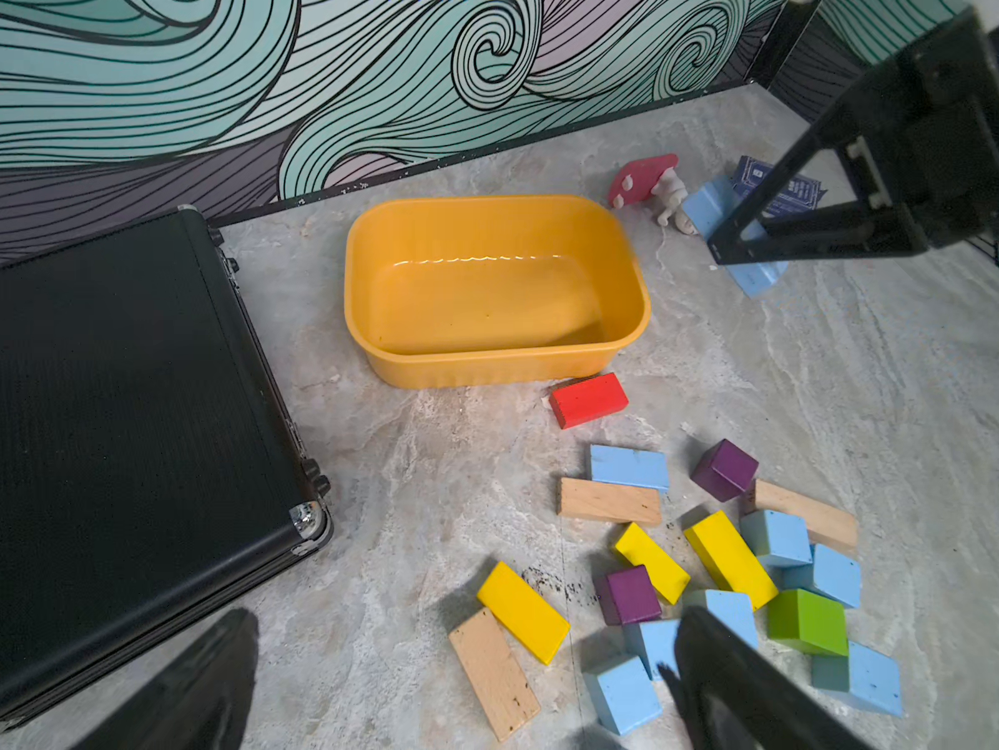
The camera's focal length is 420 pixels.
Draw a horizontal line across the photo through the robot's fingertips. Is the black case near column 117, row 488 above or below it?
Above
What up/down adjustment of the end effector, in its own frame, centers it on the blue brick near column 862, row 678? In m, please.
0.18 m down
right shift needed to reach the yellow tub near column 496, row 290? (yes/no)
Yes
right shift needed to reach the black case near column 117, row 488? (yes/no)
No
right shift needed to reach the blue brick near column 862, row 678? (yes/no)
Yes
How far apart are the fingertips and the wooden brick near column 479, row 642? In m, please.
0.19 m
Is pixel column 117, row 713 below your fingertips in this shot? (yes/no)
Yes
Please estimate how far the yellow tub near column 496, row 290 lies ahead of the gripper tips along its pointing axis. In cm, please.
35 cm
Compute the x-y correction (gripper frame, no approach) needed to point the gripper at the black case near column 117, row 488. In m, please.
0.21 m to the left, 0.08 m down
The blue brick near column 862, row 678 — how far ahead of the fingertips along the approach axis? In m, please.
0.09 m
